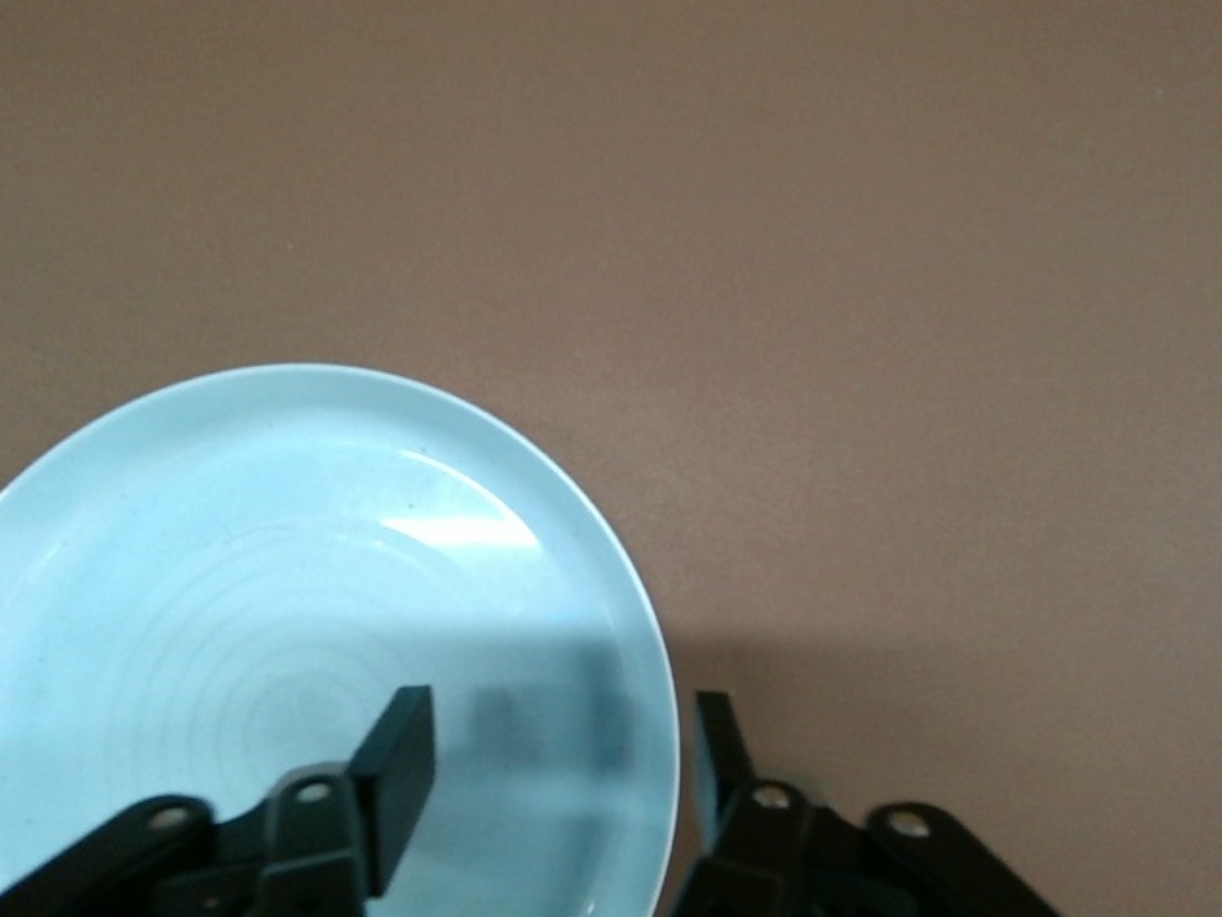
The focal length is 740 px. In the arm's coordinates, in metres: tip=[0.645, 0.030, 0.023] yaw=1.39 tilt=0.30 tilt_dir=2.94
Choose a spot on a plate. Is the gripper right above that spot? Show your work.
Plate: pixel (260, 549)
Going straight down, the gripper lands at: (571, 715)
Gap right in the image ≈ -0.081 m
Gap up in the image ≈ 0.043 m
Image right, in the arm's axes = (cos(yaw), sin(yaw)) = (cos(1.39), sin(1.39)) = (0.180, 0.984)
Image up, in the arm's axes = (-sin(yaw), cos(yaw)) = (-0.984, 0.180)
Move = gap right × image right + gap up × image up = -0.081 × (0.180, 0.984) + 0.043 × (-0.984, 0.180) = (-0.057, -0.072) m
New position = tip + move = (0.645, 0.030) + (-0.057, -0.072) = (0.588, -0.042) m
Length of the move = √((-0.057)² + (-0.072)²) = 0.092 m
Lined up (within 0.02 m)? 0.092 ≥ 0.02, so no
